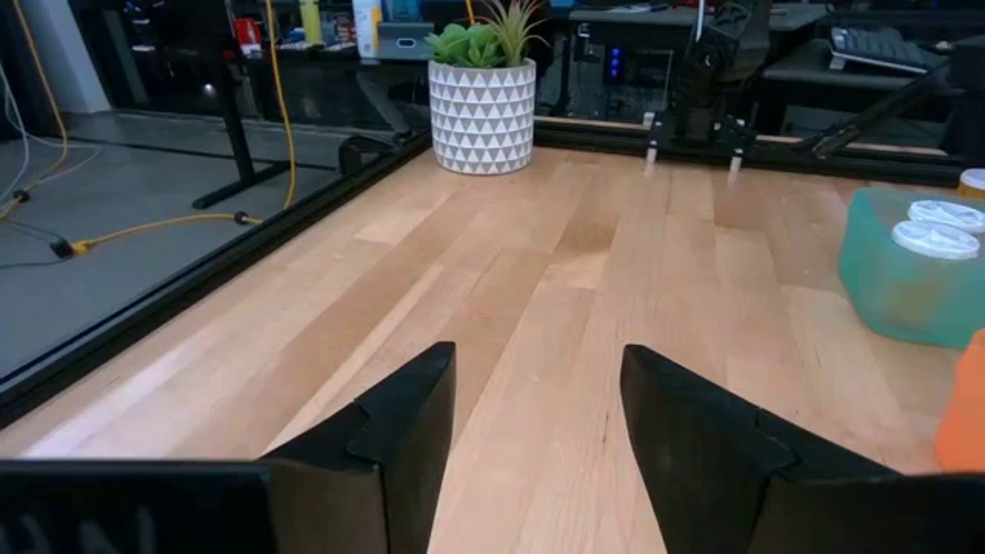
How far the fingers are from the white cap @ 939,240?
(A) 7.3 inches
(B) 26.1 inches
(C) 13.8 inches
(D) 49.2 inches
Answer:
C
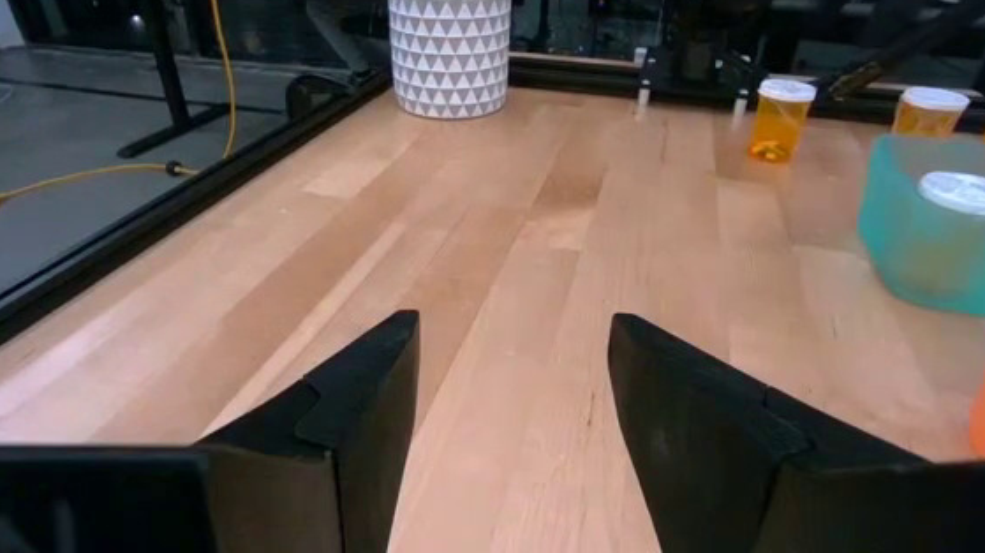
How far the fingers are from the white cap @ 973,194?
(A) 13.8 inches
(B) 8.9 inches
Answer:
A
